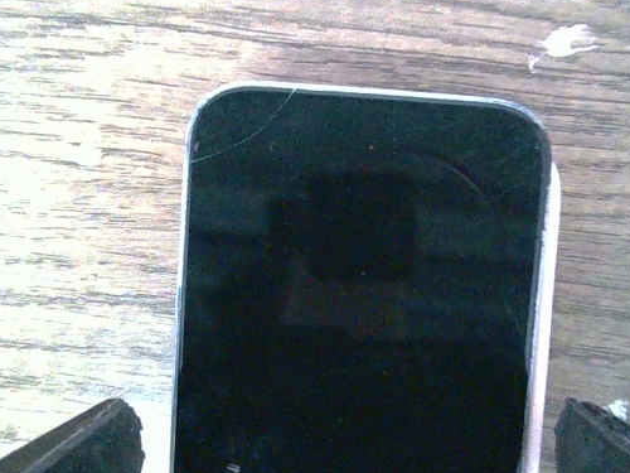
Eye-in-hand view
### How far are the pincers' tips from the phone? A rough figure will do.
4 cm

